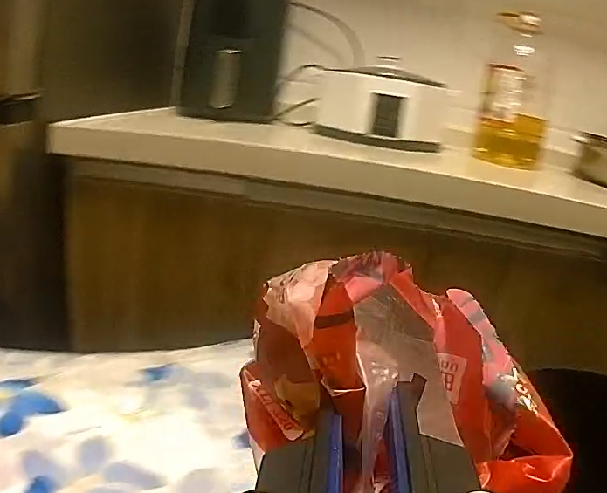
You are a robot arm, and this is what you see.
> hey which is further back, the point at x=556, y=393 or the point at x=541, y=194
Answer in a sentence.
Seen from the camera, of the point at x=556, y=393 and the point at x=541, y=194 the further one is the point at x=541, y=194.
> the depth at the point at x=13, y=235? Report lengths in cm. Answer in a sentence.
In this image, the depth of the point at x=13, y=235 is roughly 77.1cm.
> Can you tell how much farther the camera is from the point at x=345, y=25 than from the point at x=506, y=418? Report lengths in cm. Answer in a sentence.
Taking the point at x=506, y=418 as the reference, the point at x=345, y=25 is farther away by 112.7cm.
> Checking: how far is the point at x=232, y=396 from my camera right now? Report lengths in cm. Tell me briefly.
The point at x=232, y=396 appears at a camera distance of 46.3cm.
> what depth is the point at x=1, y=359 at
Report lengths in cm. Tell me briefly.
The point at x=1, y=359 is at a depth of 45.1cm.
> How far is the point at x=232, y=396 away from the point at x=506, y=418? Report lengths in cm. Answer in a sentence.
As the crow flies, the point at x=232, y=396 to the point at x=506, y=418 is 37.0cm.
